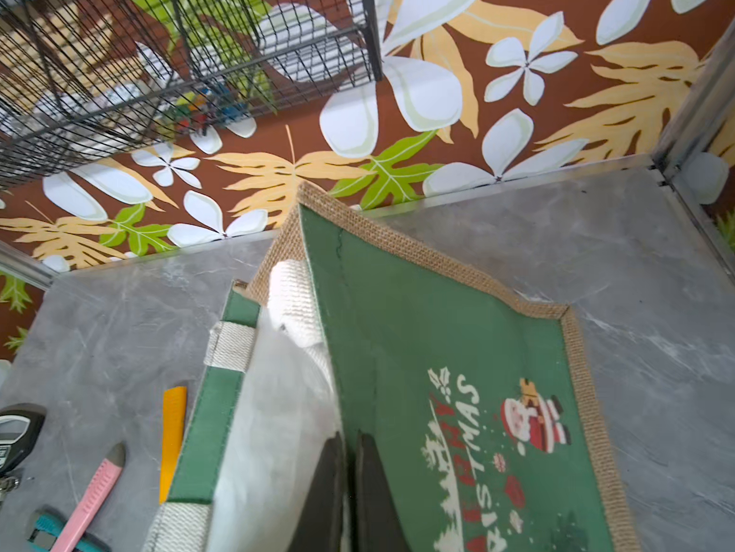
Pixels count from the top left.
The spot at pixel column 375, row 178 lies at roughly 20.3 inches from the camera.
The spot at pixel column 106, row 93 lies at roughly 14.3 inches from the camera.
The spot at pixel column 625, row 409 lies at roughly 13.8 inches from the camera.
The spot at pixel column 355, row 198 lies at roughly 21.7 inches from the camera.
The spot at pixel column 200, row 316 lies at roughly 20.4 inches from the camera.
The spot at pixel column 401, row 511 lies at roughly 3.8 inches from the camera.
